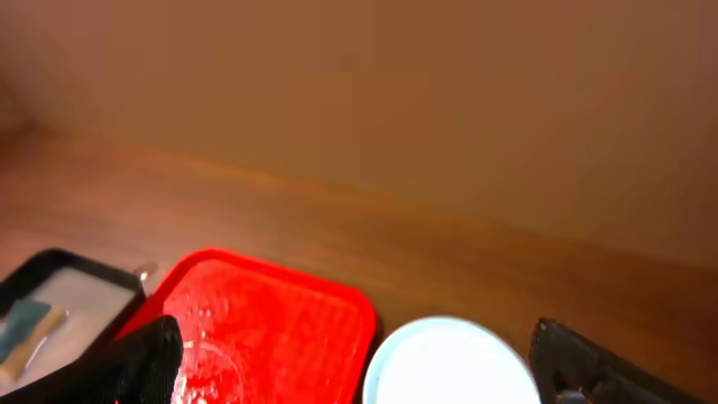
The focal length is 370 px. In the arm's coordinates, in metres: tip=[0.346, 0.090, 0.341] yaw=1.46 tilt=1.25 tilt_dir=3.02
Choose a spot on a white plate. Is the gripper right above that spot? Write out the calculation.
White plate: pixel (442, 363)
Going straight down, the gripper lands: below the image
Error right in the image ≈ 0.107 m
Error up in the image ≈ 0.136 m
Image right, in the arm's axes = (cos(yaw), sin(yaw)) = (cos(1.46), sin(1.46)) = (0.111, 0.994)
Image up, in the arm's axes = (-sin(yaw), cos(yaw)) = (-0.994, 0.111)
Move = error right × image right + error up × image up = 0.107 × (0.111, 0.994) + 0.136 × (-0.994, 0.111) = (-0.123, 0.121) m
Target = tip + move = (0.346, 0.090) + (-0.123, 0.121) = (0.223, 0.211) m
Length of the move = √((-0.123)² + 0.121²) = 0.173 m
Lined up (within 0.02 m)? 0.173 ≥ 0.02, so no
